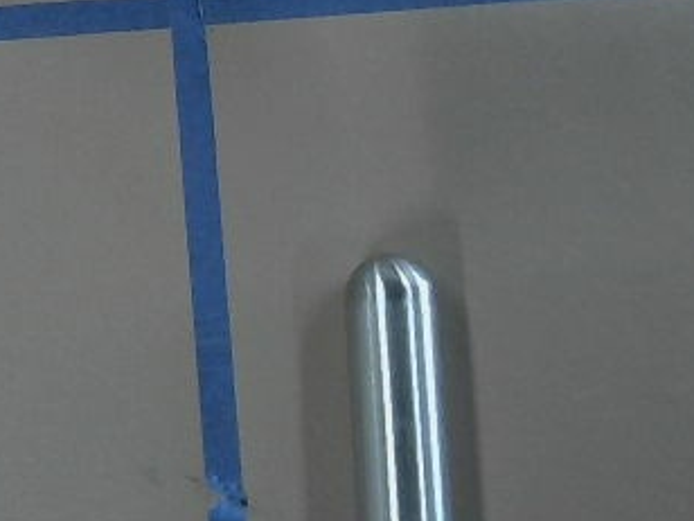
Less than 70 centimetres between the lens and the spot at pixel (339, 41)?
yes
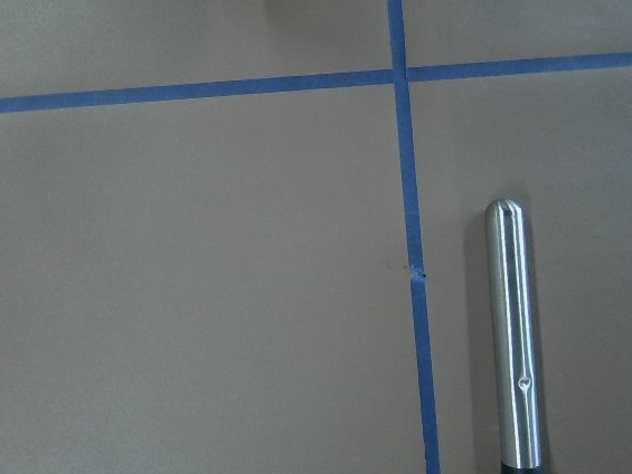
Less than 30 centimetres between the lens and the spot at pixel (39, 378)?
no
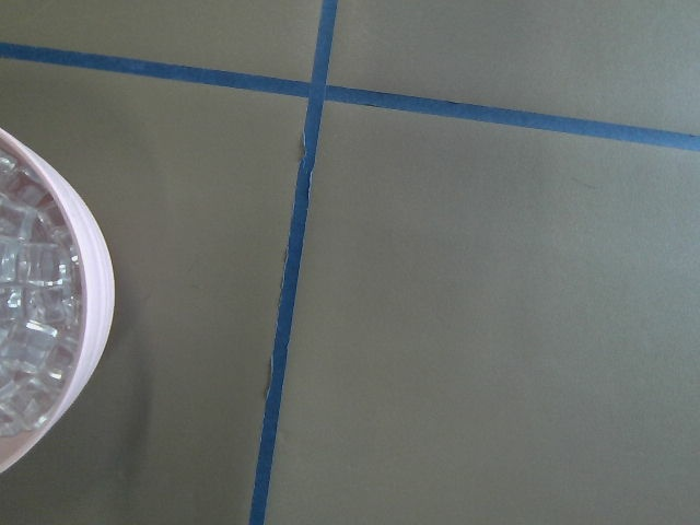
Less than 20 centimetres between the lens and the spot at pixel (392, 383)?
no
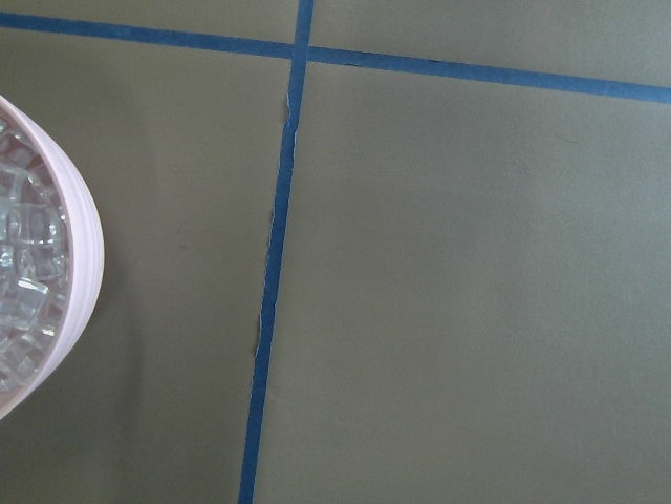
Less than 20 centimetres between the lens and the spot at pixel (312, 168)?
no
